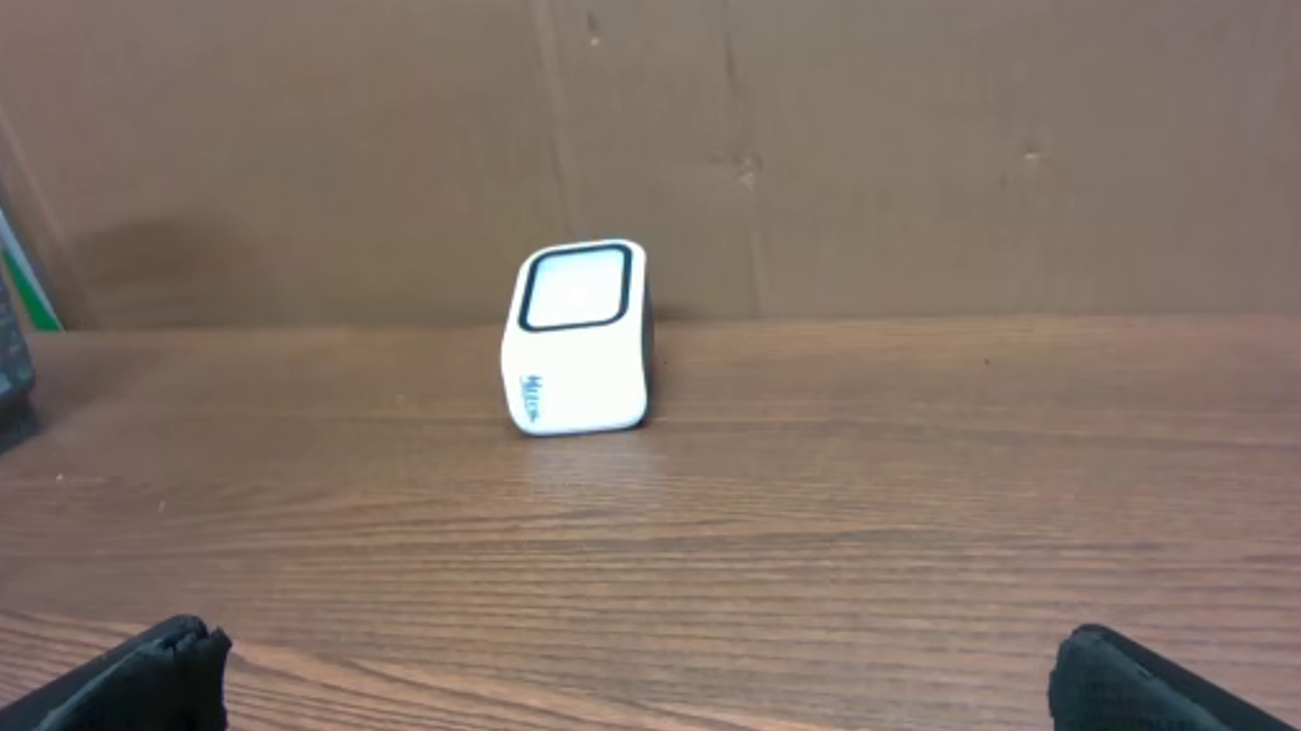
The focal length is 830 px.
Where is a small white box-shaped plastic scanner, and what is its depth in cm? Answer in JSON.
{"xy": [579, 312], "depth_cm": 52.9}
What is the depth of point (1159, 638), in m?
0.32
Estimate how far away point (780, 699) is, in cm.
31.7
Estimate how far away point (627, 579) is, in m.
0.39
